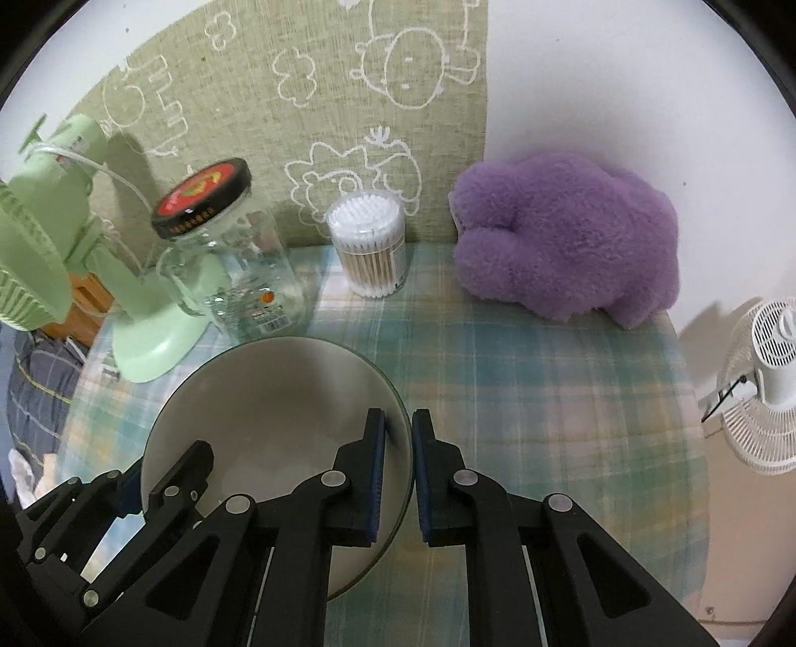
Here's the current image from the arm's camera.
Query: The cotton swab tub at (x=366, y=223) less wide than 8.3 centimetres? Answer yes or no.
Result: yes
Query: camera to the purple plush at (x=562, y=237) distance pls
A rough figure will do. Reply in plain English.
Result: Looks like 19 centimetres.
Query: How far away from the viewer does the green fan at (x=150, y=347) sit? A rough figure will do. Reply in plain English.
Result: Looks like 23 centimetres.
